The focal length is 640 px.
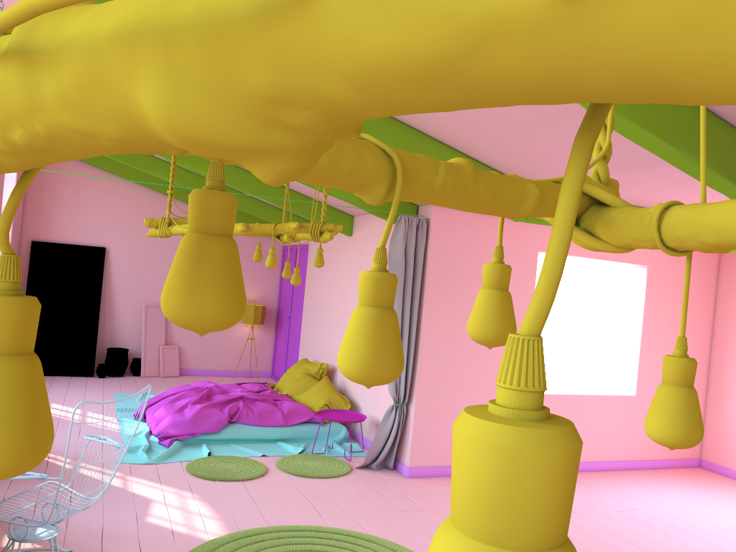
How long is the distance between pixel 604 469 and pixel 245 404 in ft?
14.7

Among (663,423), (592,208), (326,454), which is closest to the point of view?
(663,423)

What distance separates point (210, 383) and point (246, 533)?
407cm

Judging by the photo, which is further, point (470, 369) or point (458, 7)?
point (470, 369)

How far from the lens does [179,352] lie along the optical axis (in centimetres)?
1168

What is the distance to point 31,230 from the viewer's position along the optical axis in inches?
421

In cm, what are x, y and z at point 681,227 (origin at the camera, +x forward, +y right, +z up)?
(111, 54, 10)

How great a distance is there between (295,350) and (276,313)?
1466 millimetres

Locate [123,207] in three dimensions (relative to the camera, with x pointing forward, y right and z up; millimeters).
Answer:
(11225, -4297, 1338)

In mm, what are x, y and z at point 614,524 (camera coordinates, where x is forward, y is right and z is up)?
(5956, 2307, -2252)

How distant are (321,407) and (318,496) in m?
2.21

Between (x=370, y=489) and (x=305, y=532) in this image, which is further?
(x=370, y=489)

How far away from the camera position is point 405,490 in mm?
6365

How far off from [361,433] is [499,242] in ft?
21.6

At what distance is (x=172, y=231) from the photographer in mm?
5943

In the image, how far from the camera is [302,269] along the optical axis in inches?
436

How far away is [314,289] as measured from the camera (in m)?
10.3

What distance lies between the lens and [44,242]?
10.7 metres

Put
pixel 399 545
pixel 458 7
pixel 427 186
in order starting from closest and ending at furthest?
pixel 458 7 → pixel 427 186 → pixel 399 545

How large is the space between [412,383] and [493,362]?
983 mm

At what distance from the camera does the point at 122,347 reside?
11.3m

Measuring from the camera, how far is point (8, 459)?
0.56m
